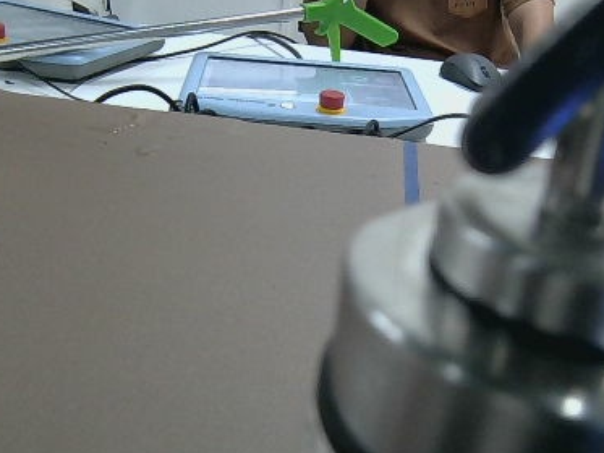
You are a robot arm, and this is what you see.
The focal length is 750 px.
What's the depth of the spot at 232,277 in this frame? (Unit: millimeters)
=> 389
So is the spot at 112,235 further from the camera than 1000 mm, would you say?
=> no
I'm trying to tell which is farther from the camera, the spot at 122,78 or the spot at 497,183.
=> spot at 122,78
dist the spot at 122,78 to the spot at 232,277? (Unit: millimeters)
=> 671
